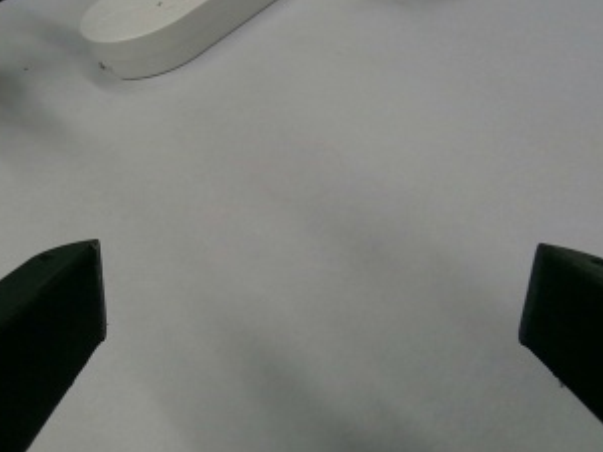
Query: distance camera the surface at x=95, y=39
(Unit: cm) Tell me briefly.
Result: The camera is 27.8 cm from the surface at x=95, y=39.
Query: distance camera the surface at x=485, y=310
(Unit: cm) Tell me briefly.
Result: The camera is 15.3 cm from the surface at x=485, y=310.
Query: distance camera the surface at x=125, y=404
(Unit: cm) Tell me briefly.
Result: The camera is 15.6 cm from the surface at x=125, y=404.
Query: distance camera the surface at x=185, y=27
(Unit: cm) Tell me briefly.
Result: The camera is 28.0 cm from the surface at x=185, y=27.
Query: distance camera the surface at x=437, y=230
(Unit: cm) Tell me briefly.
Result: The camera is 17.6 cm from the surface at x=437, y=230.
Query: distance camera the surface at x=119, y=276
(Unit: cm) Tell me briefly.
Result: The camera is 19.2 cm from the surface at x=119, y=276.
